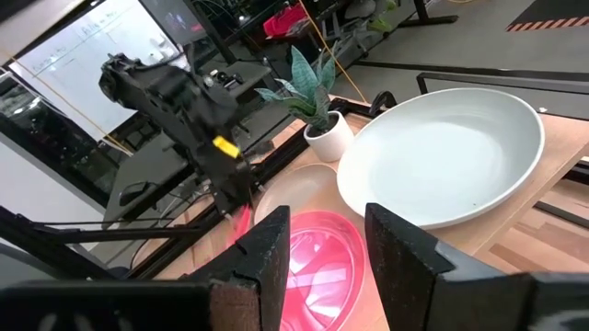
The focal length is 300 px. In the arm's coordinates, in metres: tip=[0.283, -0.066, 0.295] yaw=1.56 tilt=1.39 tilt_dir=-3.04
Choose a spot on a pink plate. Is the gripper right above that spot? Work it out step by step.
Pink plate: pixel (326, 266)
Where the gripper would land: below the image
Offset right in the image ≈ -0.074 m
Offset up in the image ≈ 0.114 m
Image right, in the arm's axes = (cos(yaw), sin(yaw)) = (cos(1.56), sin(1.56)) = (0.011, 1.000)
Image up, in the arm's axes = (-sin(yaw), cos(yaw)) = (-1.000, 0.011)
Move = offset right * image right + offset up * image up = -0.074 * (0.011, 1.000) + 0.114 * (-1.000, 0.011) = (-0.115, -0.073) m
Goal = tip + move = (0.283, -0.066) + (-0.115, -0.073) = (0.168, -0.139) m
Distance to move = sqrt((-0.115)^2 + (-0.073)^2) = 0.136 m
Lined up (within 0.02 m)? 0.136 >= 0.02, so no
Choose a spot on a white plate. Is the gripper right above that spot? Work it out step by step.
White plate: pixel (438, 160)
Where the gripper would land: below the image
Offset right in the image ≈ 0.071 m
Offset up in the image ≈ 0.197 m
Image right, in the arm's axes = (cos(yaw), sin(yaw)) = (cos(1.56), sin(1.56)) = (0.011, 1.000)
Image up, in the arm's axes = (-sin(yaw), cos(yaw)) = (-1.000, 0.011)
Move = offset right * image right + offset up * image up = 0.071 * (0.011, 1.000) + 0.197 * (-1.000, 0.011) = (-0.196, 0.073) m
Goal = tip + move = (0.283, -0.066) + (-0.196, 0.073) = (0.087, 0.007) m
Distance to move = sqrt((-0.196)^2 + 0.073^2) = 0.209 m
Lined up (within 0.02 m)? 0.209 >= 0.02, so no
